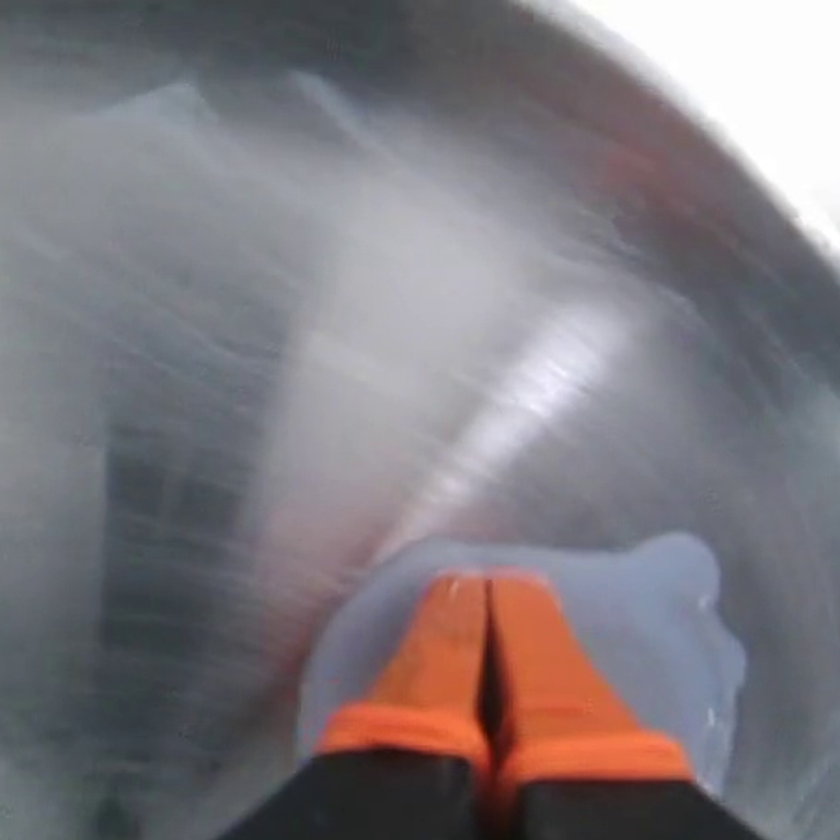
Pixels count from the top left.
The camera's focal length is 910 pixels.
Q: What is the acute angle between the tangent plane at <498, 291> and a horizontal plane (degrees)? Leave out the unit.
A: 6
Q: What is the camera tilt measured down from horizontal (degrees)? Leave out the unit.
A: 75
